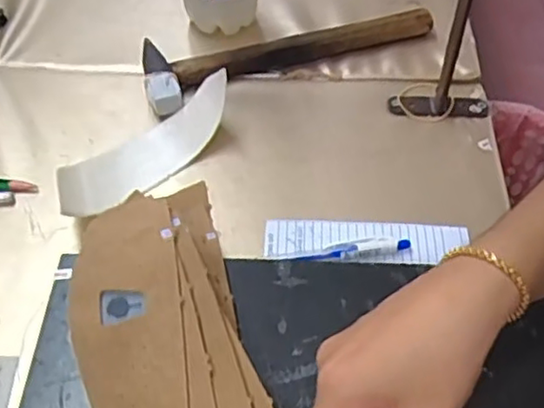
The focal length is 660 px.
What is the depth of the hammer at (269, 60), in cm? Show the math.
Edges: (141, 64), (432, 30)
Actual span across the line of sight ≈ 24.9 cm
Apparent span = √((432 − 141)² + (64 − 30)²) = 293 px
Distance = focal length × actual span ÷ apparent span = 660 × 24.9 ÷ 293 = 56.1 cm
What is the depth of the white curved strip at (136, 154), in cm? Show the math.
Edges: (60, 207), (225, 105)
Actual span across the line of sight ≈ 13.7 cm
Apparent span = √((225 − 60)² + (207 − 105)²) = 194 px
Distance = focal length × actual span ÷ apparent span = 660 × 13.7 ÷ 194 = 46.6 cm
